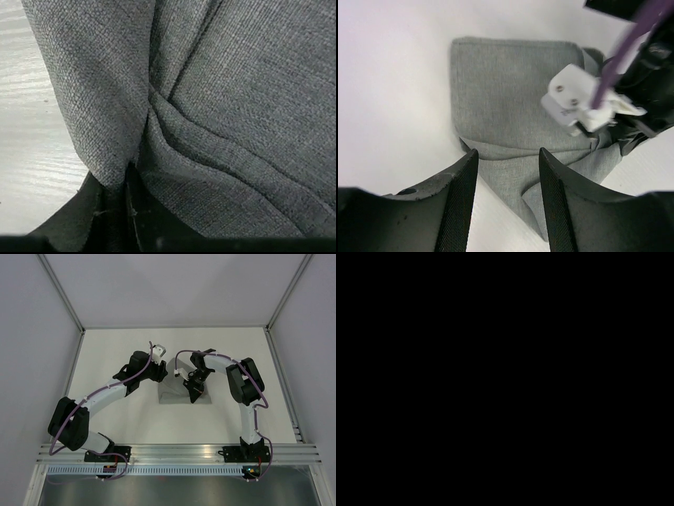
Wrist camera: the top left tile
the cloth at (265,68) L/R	Right.
